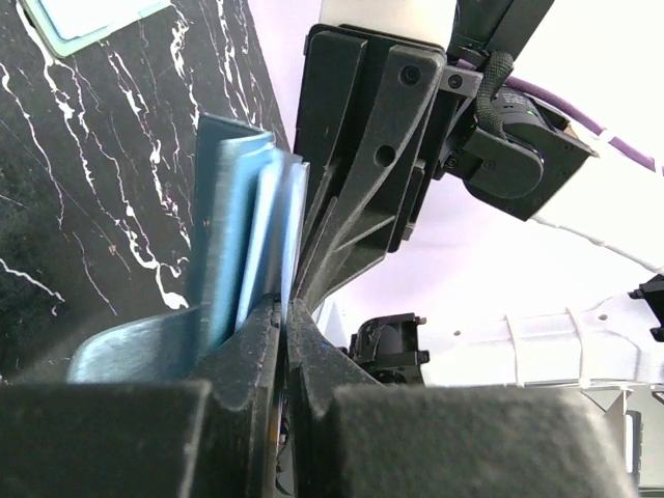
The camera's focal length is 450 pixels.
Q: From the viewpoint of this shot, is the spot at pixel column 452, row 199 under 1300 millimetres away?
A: yes
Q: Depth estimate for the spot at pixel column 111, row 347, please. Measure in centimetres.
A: 10.2 centimetres
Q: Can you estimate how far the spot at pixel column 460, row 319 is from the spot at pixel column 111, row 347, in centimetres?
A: 39.9 centimetres
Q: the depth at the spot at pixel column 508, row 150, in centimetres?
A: 26.8 centimetres
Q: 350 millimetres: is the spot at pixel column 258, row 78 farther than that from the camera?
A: yes
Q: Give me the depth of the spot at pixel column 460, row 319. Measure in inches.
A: 17.9 inches
